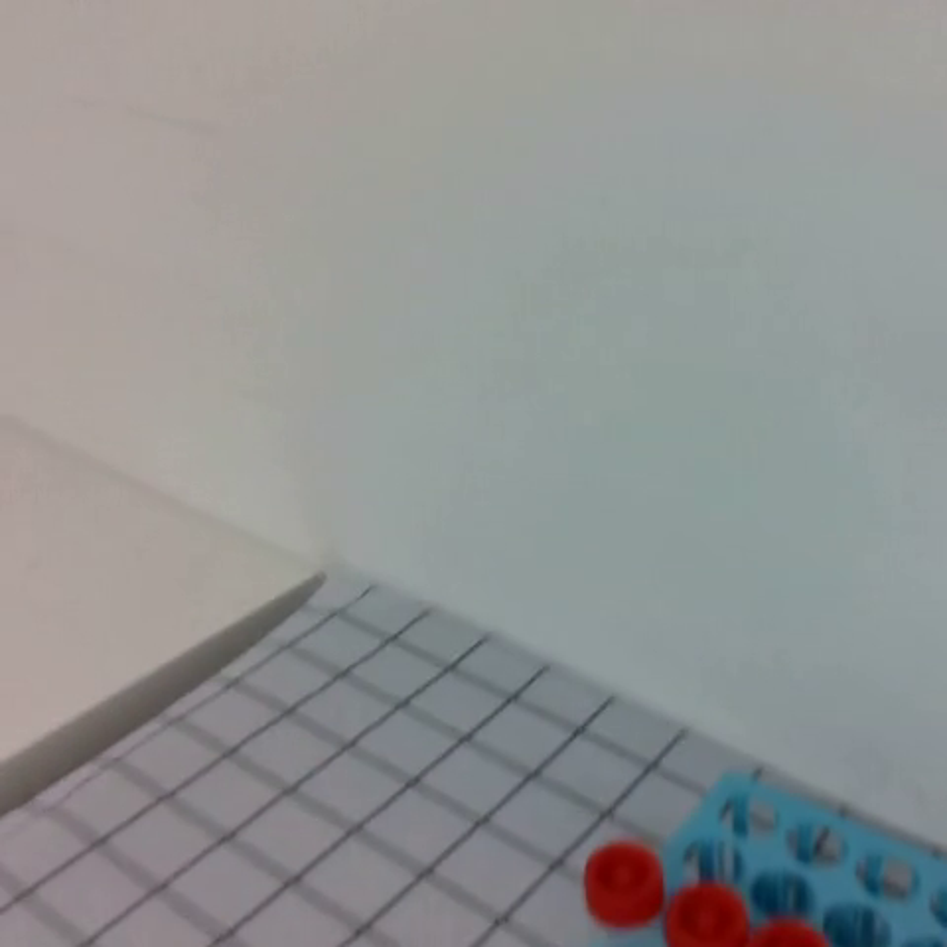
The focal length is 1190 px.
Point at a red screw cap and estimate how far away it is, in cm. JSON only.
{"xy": [624, 888], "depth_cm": 45.7}
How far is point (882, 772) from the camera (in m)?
0.551
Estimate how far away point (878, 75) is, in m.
0.393
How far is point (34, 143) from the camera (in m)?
0.724
